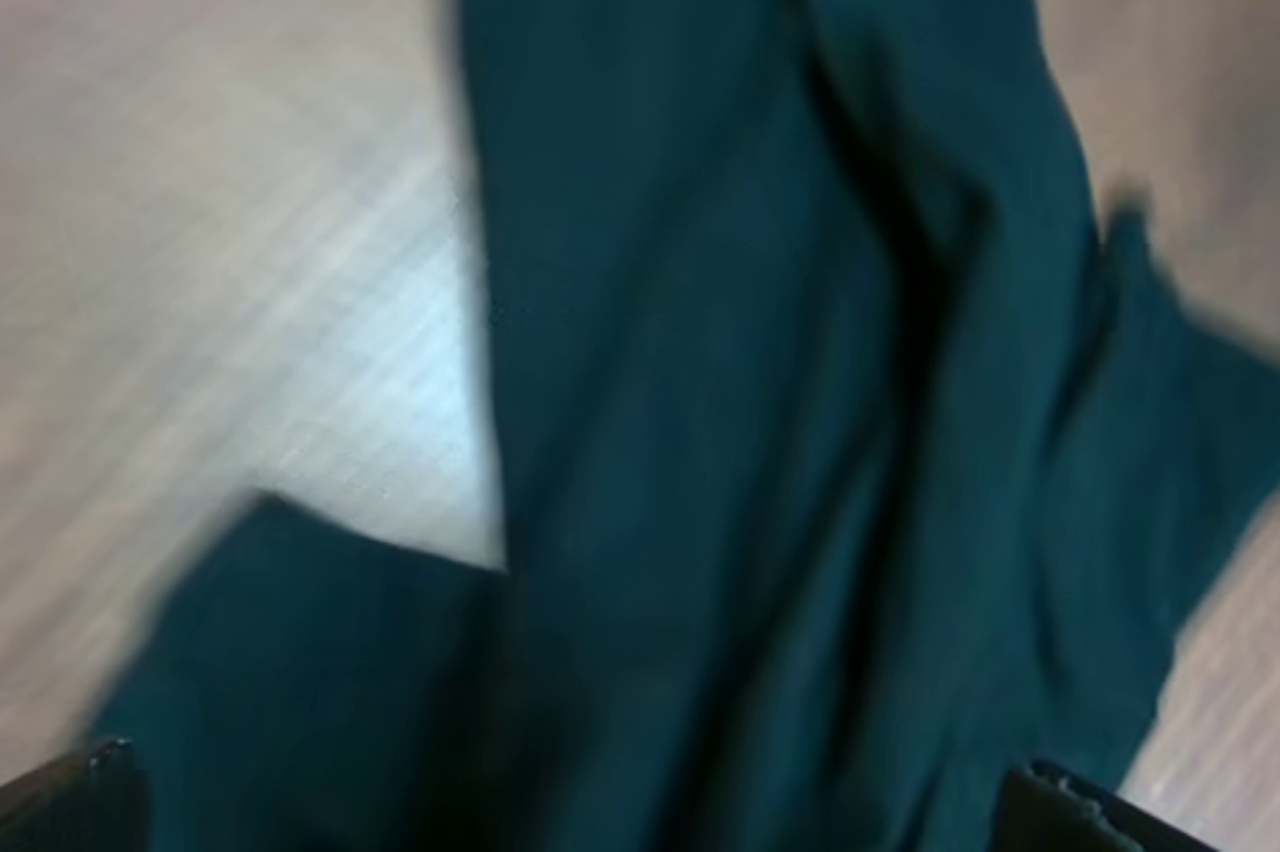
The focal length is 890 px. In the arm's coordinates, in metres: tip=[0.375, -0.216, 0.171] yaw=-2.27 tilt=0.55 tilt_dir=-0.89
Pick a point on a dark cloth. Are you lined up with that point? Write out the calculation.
Dark cloth: at (892, 456)
Spot straight below the gripper: (506, 633)
Offset right in the picture ≈ 0.116 m
Offset up in the picture ≈ 0.055 m
Picture right, in the arm's axes = (cos(yaw), sin(yaw)) = (cos(-2.27), sin(-2.27)) = (-0.644, -0.765)
Picture up, in the arm's axes = (-sin(yaw), cos(yaw)) = (0.765, -0.644)
Move = offset right × picture right + offset up × picture up = 0.116 × (-0.644, -0.765) + 0.055 × (0.765, -0.644) = (-0.033, -0.124) m
Goal = tip + move = (0.375, -0.216) + (-0.033, -0.124) = (0.342, -0.340) m
Length of the move = √((-0.033)² + (-0.124)²) = 0.128 m
Lined up (within 0.02 m)? 0.128 ≥ 0.02, so no
